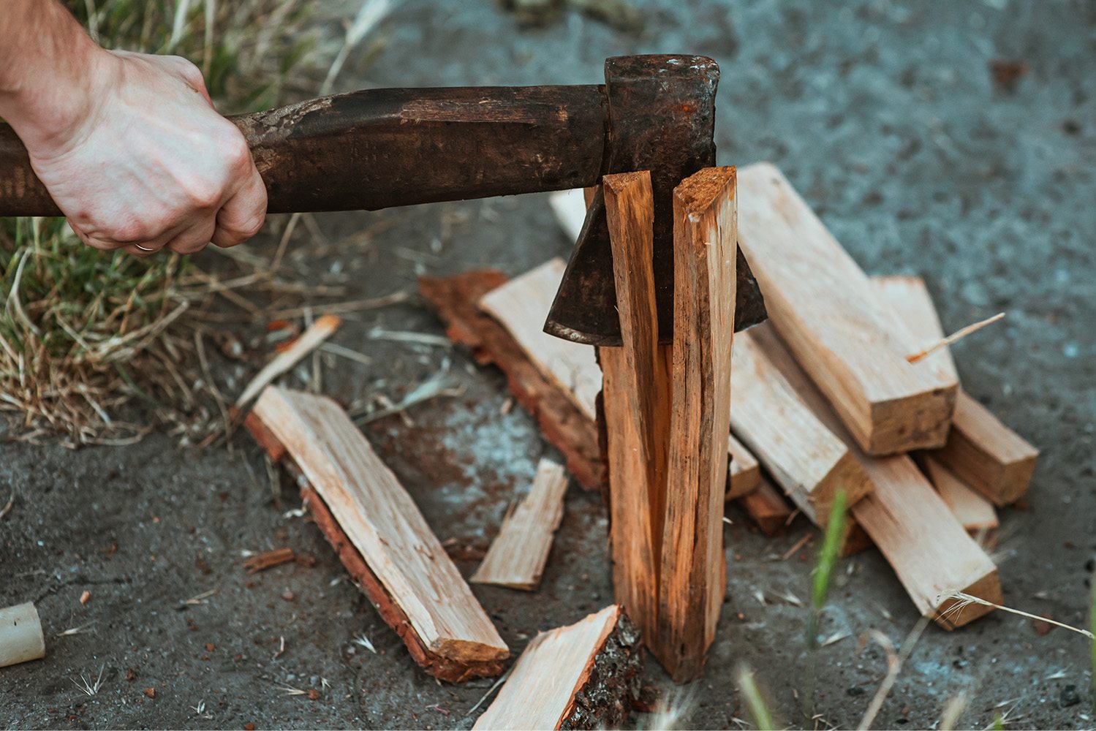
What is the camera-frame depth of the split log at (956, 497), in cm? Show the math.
Edges: (923, 462), (999, 523)
True size across the line of sight ≈ 27.3 cm
Apparent size = sqrt((999 - 923)^2 + (523 - 462)^2) = 97 px
Focal length ≈ 960 px
Distance = focal length * true size / apparent size = 960 * 27.3 / 97 = 270.2 cm
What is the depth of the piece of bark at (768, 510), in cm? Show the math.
Edges: (752, 491), (784, 529)
True size across the line of sight ≈ 13.7 cm
Apparent size = sqrt((784 - 752)^2 + (529 - 491)^2) = 50 px
Distance = focal length * true size / apparent size = 960 * 13.7 / 50 = 263.0 cm
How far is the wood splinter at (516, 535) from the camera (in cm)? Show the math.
Edges: (562, 465), (492, 584)
True size across the line of sight ≈ 37.4 cm
Apparent size = sqrt((562 - 492)^2 + (584 - 465)^2) = 138 px
Distance = focal length * true size / apparent size = 960 * 37.4 / 138 = 260.2 cm
